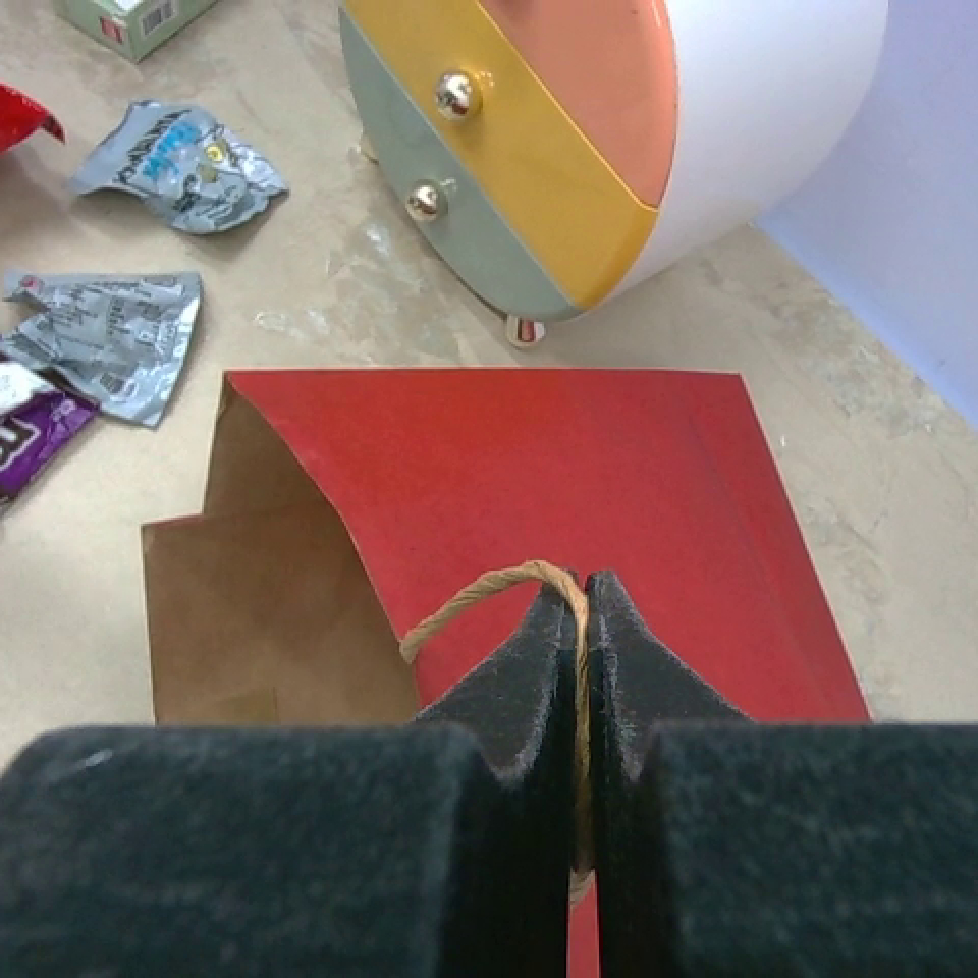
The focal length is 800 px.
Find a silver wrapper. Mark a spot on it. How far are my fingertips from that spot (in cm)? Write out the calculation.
Where the fingertips would meet: at (581, 584), depth ≈ 15.0 cm
Silver wrapper: at (115, 335), depth ≈ 39.8 cm
Forward = object depth - fingertip depth = 39.8 - 15.0 = 24.8 cm
Right of the fingertips ≈ -23.7 cm
Down from the fingertips ≈ -9.8 cm
Total distance = √(forward² + right² + down²) = √(24.8² + (-23.7)² + (-9.8)²) = 35.7 cm
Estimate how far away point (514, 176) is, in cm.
38.9
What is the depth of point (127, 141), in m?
0.444
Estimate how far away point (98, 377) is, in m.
0.397
